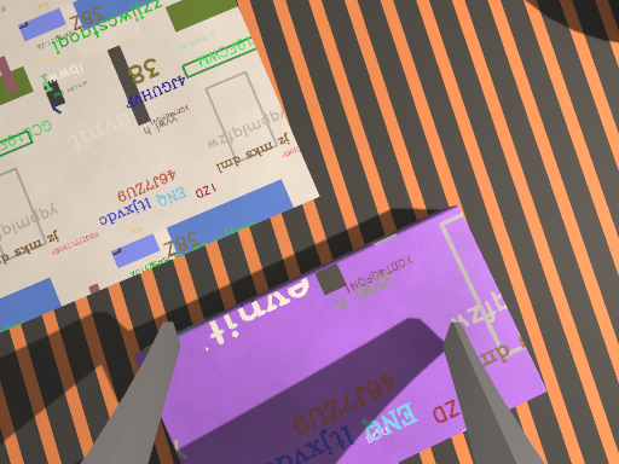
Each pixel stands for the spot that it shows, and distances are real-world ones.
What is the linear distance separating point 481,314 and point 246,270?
0.104 meters

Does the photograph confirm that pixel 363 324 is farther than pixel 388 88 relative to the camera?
No

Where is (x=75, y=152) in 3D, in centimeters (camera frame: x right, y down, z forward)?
(-10.9, -3.7, 17.7)

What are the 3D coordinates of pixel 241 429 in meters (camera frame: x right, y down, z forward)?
(-0.028, 0.080, 0.153)

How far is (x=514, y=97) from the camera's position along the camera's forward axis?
7.03 inches

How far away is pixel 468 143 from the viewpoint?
0.583ft

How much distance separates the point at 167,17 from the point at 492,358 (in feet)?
0.691

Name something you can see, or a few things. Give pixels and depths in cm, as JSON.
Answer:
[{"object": "box", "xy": [346, 357], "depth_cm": 15.4}]

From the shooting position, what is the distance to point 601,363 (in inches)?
6.87

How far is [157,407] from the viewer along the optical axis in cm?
13.1

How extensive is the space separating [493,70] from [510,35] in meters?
0.019

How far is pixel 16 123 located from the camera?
0.177m

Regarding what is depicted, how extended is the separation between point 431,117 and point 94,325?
184 millimetres

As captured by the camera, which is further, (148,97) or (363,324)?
(148,97)

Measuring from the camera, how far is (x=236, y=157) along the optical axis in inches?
6.97

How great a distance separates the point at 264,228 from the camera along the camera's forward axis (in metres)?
0.176

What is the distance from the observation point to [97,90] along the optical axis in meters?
0.178
